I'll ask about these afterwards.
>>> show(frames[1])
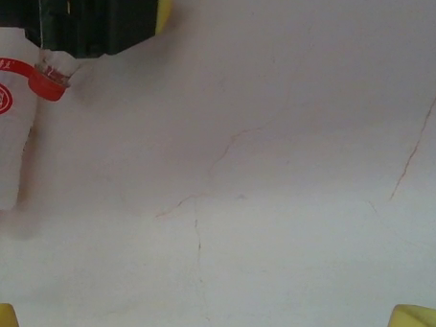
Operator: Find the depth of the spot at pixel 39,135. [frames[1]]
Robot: 14.6 inches
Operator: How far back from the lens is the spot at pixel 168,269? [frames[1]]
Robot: 10.4 inches
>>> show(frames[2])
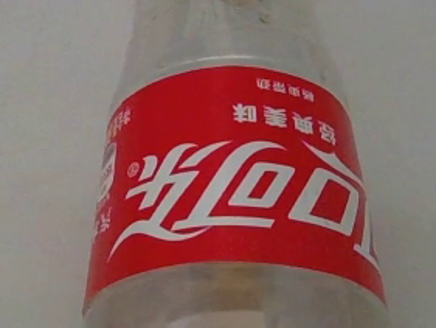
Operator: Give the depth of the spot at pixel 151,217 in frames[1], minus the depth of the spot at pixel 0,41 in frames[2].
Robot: 2.2 inches
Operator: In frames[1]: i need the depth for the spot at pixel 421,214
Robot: 7.5 inches
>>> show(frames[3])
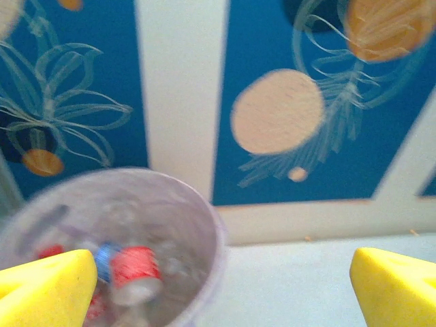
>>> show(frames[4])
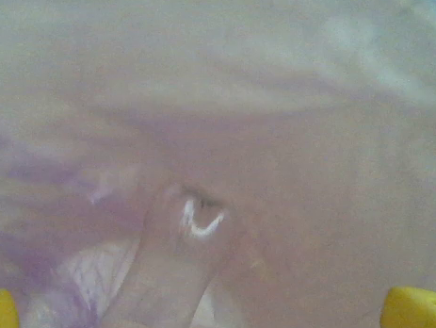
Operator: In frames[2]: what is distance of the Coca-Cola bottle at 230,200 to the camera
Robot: 4.5 inches
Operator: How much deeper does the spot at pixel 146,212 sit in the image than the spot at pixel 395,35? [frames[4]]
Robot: 3.7 inches
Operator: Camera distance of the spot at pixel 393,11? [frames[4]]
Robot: 5.3 inches
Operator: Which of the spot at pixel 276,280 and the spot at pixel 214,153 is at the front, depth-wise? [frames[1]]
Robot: the spot at pixel 276,280
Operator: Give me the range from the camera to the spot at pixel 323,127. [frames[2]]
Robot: 5.2 inches
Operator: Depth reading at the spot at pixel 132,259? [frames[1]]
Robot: 11.1 inches
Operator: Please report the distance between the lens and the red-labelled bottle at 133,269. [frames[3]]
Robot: 12.9 inches
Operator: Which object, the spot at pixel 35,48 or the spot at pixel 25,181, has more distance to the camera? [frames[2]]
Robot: the spot at pixel 35,48
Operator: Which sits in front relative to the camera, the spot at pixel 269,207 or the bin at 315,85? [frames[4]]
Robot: the bin at 315,85
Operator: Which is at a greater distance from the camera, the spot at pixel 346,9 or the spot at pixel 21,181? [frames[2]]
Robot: the spot at pixel 346,9
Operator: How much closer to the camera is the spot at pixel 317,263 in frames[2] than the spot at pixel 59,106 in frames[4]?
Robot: 2.4 inches
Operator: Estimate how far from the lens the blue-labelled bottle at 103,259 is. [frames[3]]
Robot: 14.4 inches
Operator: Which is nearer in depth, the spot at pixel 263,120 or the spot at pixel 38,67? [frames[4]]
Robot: the spot at pixel 38,67
